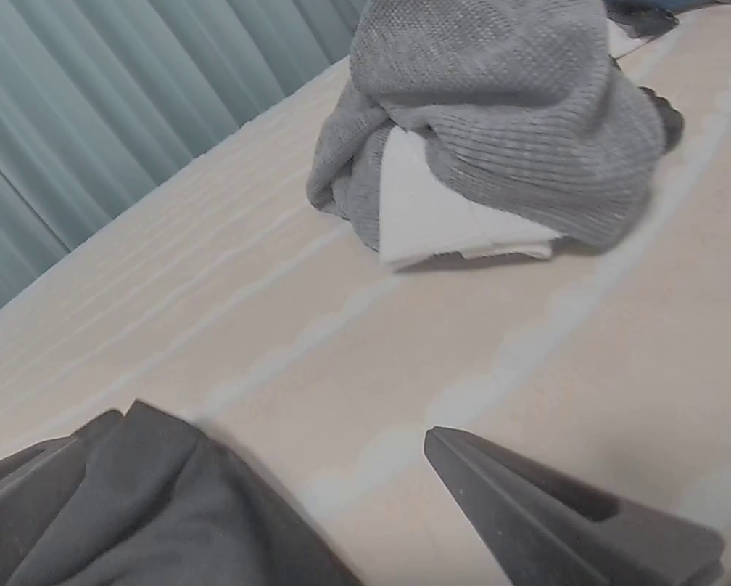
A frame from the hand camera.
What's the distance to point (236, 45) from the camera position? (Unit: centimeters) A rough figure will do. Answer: Estimated at 102 centimeters.
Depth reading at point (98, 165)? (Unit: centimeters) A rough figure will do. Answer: Its depth is about 100 centimeters.
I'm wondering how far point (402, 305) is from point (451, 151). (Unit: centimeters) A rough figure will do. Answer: Roughly 7 centimeters.
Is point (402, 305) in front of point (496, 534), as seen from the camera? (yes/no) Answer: No.
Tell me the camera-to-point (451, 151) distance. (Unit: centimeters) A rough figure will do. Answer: 15 centimeters.
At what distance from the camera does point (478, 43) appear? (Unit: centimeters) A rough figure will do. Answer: Roughly 15 centimeters.
